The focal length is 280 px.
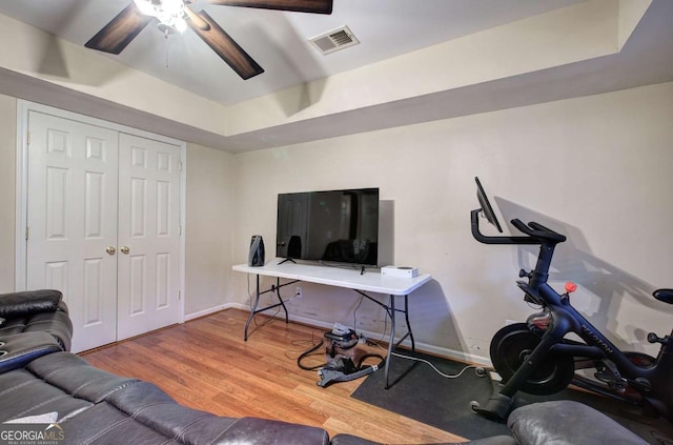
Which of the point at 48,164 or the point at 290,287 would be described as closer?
the point at 48,164

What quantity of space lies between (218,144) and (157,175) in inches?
30.7

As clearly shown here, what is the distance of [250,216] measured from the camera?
3791 millimetres

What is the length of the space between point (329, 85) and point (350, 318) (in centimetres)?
230

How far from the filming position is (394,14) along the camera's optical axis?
5.67ft

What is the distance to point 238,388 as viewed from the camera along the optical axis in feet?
6.67

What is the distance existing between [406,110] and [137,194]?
2800 mm

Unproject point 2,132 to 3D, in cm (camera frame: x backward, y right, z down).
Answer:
(-214, -253, -69)

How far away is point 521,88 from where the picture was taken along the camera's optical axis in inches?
77.7

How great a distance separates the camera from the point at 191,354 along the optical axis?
2.56m

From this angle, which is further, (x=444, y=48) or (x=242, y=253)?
(x=242, y=253)

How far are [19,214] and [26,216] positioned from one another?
44mm

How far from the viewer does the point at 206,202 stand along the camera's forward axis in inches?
142

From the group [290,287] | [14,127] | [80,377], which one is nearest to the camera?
[80,377]

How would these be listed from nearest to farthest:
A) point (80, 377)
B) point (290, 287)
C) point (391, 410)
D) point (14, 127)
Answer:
point (80, 377) → point (391, 410) → point (14, 127) → point (290, 287)

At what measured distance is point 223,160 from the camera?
3805mm

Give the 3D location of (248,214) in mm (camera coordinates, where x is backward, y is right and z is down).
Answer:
(-3811, -1188, -114)

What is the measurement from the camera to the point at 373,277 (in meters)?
2.45

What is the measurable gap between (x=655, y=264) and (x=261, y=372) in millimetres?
2925

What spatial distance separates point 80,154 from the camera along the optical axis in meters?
2.54

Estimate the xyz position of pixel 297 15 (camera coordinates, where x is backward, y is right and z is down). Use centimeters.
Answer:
(-173, -24, -127)

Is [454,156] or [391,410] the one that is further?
[454,156]

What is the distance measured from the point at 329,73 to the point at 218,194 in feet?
7.31
